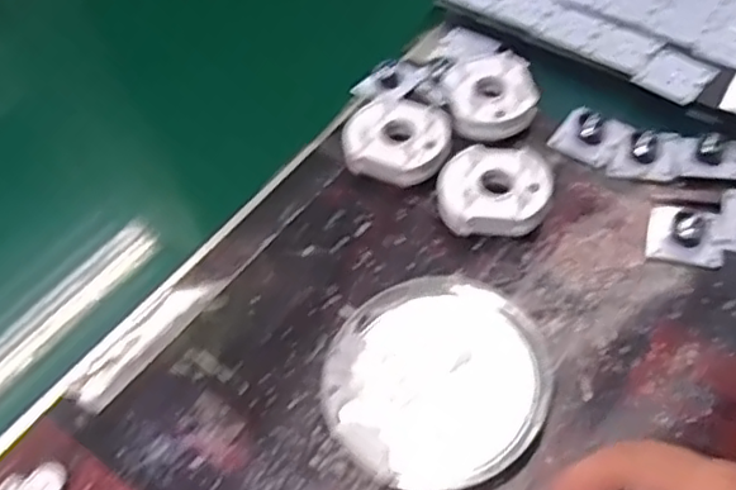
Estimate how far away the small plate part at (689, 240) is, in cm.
49.1
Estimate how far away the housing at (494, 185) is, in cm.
51.2
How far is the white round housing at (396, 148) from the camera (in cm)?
55.0
